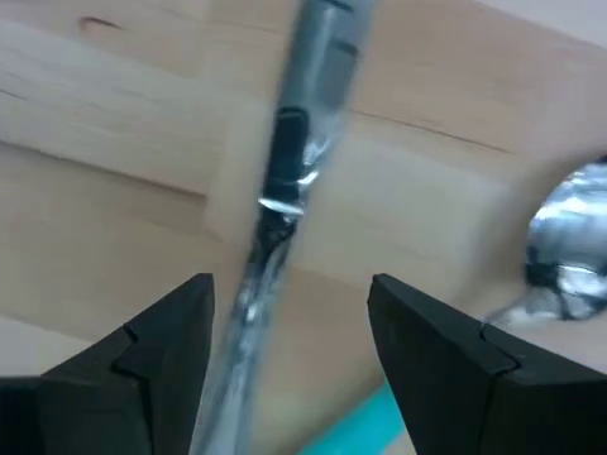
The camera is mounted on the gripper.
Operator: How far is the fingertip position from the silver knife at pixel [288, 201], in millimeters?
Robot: The gap between the jaw tips and the silver knife at pixel [288, 201] is about 31 millimeters.
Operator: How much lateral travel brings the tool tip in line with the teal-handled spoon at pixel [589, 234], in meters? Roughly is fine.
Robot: The side-to-side move that centers the gripper on the teal-handled spoon at pixel [589, 234] is 0.09 meters to the right.
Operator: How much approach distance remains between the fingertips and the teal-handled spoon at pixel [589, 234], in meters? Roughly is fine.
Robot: The fingertips would come level with the teal-handled spoon at pixel [589, 234] after a forward move of 0.02 meters.
